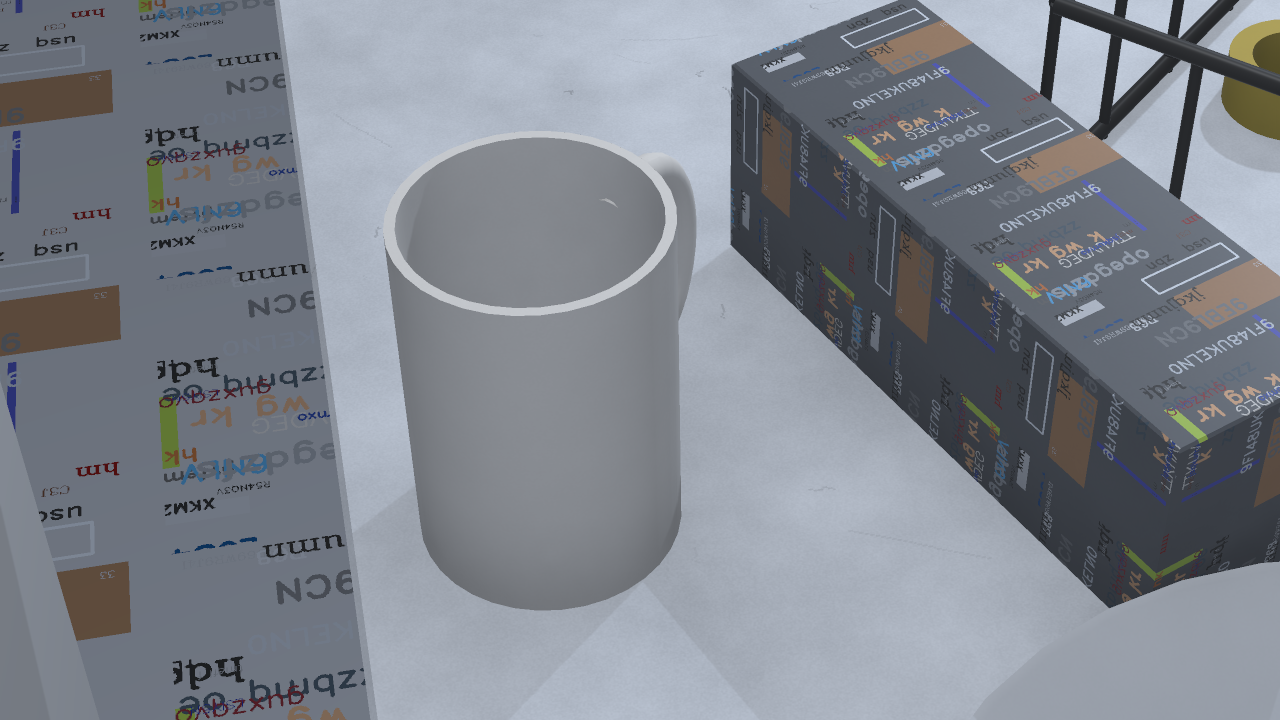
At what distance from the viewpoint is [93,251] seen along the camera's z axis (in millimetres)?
1929

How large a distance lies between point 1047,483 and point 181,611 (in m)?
1.102

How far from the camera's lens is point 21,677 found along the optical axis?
1.004 metres

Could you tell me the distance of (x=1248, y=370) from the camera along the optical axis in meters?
0.586

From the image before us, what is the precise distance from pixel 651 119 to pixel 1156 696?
1.002 feet

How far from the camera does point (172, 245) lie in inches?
76.09

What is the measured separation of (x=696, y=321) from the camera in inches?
28.22

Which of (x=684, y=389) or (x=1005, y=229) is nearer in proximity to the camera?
(x=1005, y=229)

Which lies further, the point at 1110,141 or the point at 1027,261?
the point at 1110,141

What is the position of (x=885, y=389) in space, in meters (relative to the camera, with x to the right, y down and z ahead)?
(0.075, 0.009, 0.688)

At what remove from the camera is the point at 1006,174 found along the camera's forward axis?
0.650 meters

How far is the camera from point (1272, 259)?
73.3cm

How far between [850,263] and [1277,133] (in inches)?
7.65

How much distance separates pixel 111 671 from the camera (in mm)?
1583

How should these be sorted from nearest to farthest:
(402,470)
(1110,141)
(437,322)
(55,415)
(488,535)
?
(437,322) < (488,535) < (402,470) < (1110,141) < (55,415)

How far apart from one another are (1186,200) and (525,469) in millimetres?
284

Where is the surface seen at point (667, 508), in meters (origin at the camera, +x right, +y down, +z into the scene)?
(0.008, 0.042, 0.631)

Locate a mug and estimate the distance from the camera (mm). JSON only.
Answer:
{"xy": [547, 387], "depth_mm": 570}
